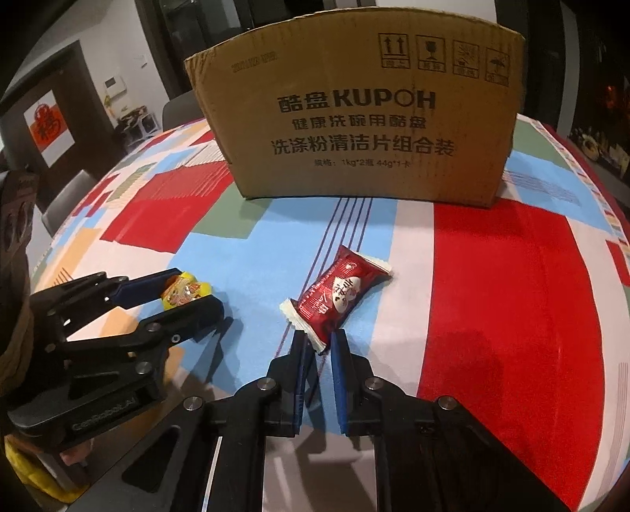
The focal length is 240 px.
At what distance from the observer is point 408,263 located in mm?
150

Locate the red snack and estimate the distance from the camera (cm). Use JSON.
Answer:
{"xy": [337, 295], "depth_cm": 12.5}

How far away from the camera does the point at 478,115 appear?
10.5 centimetres

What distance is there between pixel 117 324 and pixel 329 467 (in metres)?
0.21

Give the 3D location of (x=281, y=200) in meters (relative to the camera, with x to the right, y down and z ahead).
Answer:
(-0.034, -0.065, 0.214)

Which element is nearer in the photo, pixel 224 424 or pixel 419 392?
pixel 224 424

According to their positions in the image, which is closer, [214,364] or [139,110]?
[214,364]

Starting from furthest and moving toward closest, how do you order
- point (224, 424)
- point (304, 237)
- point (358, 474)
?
point (304, 237)
point (358, 474)
point (224, 424)

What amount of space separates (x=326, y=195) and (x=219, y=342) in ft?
0.47

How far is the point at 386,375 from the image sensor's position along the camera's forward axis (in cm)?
11.3

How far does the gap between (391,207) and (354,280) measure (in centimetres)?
8.7

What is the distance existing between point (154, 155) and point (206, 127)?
161mm

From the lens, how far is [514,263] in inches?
5.21

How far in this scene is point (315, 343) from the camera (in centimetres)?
12.1

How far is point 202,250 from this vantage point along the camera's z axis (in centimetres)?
19.4

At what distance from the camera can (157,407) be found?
0.12m

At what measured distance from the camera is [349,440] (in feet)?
0.32

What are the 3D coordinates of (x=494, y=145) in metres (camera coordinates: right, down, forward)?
(0.121, -0.087, 0.118)
